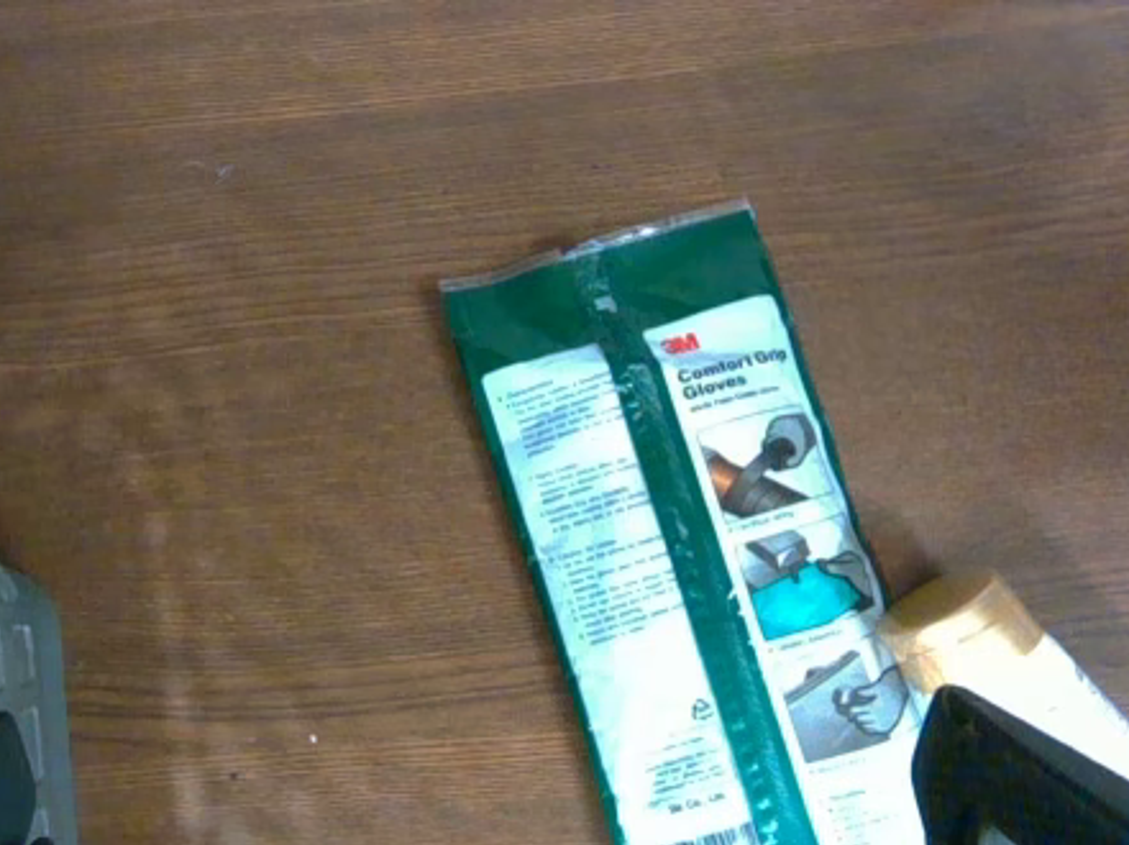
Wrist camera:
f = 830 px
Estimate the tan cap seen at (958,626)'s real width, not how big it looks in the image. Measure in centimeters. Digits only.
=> 4.7
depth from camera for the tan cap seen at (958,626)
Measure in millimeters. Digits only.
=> 294
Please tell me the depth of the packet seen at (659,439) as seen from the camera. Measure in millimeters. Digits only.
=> 339
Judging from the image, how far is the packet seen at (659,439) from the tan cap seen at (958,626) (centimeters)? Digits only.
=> 12.6
